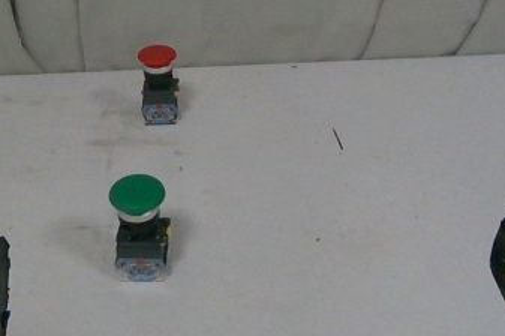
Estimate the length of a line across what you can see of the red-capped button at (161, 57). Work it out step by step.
True span ≈ 3.7 cm
Opposite edges: (138, 57), (176, 57)
Apparent span = 176 − 138 = 38 px
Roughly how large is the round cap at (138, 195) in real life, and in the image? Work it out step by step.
True span ≈ 3.6 cm
Opposite edges: (110, 195), (164, 195)
Apparent span = 164 − 110 = 54 px
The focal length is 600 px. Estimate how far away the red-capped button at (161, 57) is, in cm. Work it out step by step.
Depth = focal length × true span ÷ apparent span = 600 × 3.7 ÷ 38 = 58.4 cm
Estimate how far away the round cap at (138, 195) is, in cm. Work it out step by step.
Depth = focal length × true span ÷ apparent span = 600 × 3.6 ÷ 54 = 40.0 cm
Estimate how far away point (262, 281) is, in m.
0.429
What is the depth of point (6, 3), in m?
0.639
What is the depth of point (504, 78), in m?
0.673
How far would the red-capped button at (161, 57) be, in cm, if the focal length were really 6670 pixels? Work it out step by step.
Depth = focal length × true span ÷ apparent span = 6670 × 3.7 ÷ 38 = 649.4 cm
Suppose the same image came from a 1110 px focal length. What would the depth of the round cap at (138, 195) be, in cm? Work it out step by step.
Depth = focal length × true span ÷ apparent span = 1110 × 3.6 ÷ 54 = 74.0 cm
